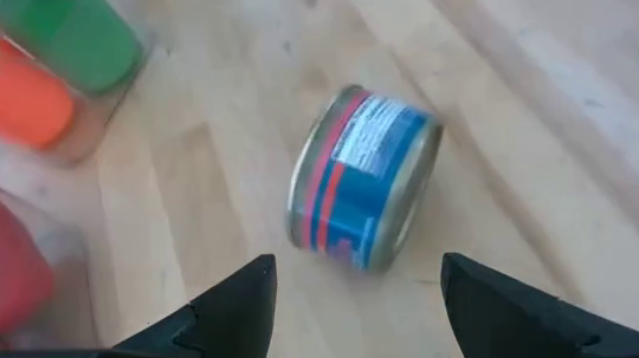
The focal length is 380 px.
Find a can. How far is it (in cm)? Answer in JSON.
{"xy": [365, 162], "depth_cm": 15.7}
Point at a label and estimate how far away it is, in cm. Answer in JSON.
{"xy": [375, 129], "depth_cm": 16.2}
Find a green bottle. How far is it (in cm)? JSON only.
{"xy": [57, 18], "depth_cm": 25.7}
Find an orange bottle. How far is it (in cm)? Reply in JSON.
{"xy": [13, 97], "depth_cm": 27.4}
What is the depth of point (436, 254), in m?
0.203
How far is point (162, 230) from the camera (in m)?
0.256
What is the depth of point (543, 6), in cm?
24.8
